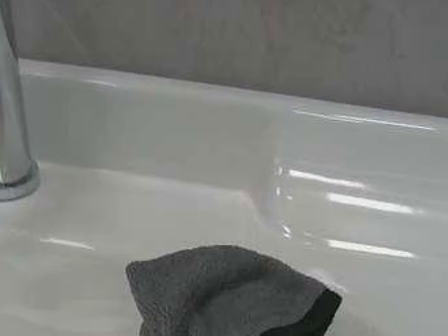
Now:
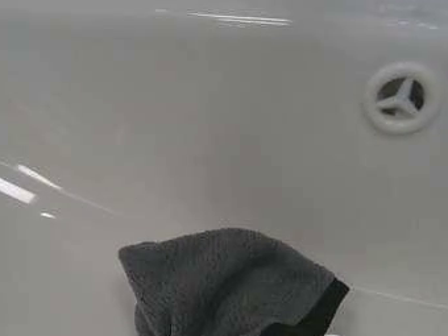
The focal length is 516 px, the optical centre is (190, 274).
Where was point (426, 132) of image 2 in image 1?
out of view
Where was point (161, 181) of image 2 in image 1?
out of view
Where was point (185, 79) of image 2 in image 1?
out of view
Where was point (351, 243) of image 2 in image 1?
out of view
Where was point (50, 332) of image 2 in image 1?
out of view
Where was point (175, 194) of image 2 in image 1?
out of view
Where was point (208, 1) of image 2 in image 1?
out of view
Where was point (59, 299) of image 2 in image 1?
out of view
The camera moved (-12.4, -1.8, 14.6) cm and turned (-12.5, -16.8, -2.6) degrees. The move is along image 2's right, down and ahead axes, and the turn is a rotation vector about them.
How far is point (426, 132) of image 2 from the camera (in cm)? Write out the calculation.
Match in image 1: out of view, so can't triangulate
Depth ≈ 20.0 cm
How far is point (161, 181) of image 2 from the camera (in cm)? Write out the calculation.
Match in image 1: out of view, so can't triangulate
Depth ≈ 26.0 cm
